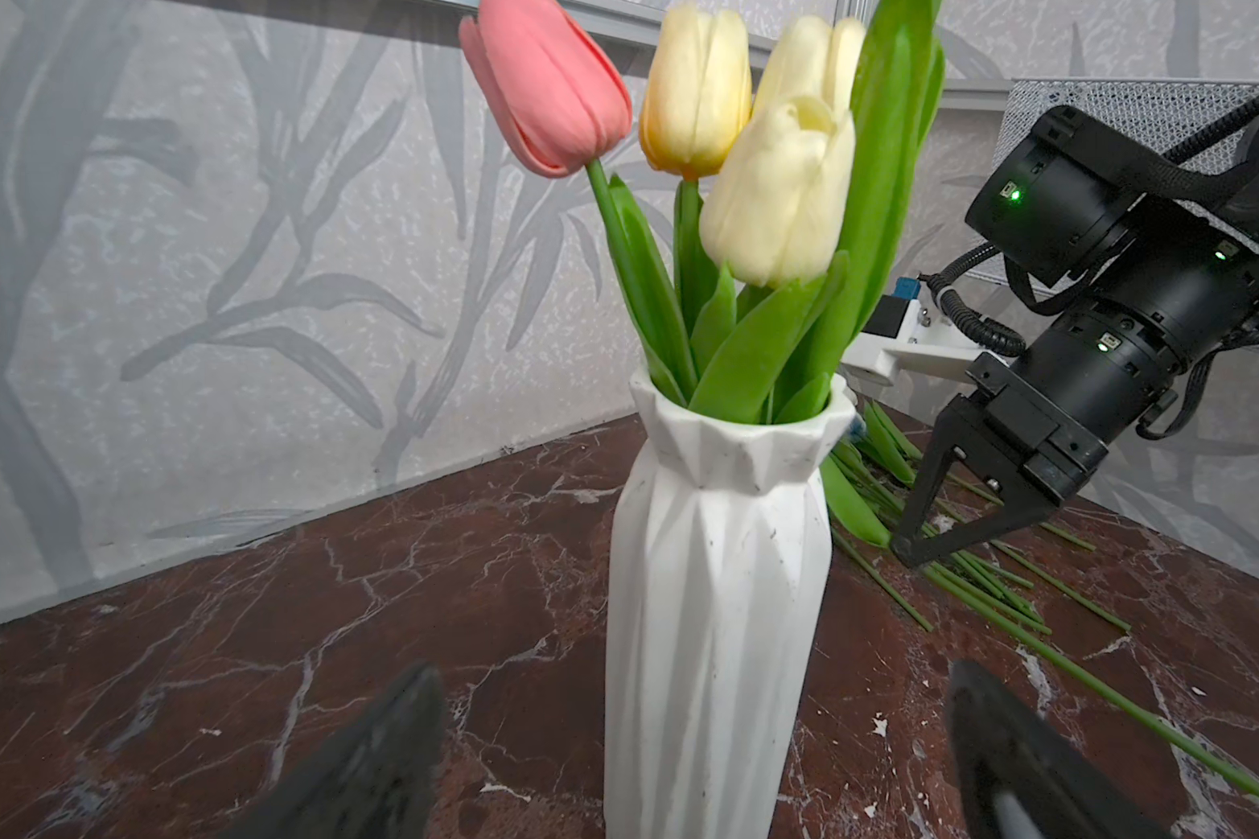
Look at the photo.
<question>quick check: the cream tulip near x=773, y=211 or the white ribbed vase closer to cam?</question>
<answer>cream tulip</answer>
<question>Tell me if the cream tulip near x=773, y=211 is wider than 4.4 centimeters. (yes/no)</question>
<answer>no</answer>
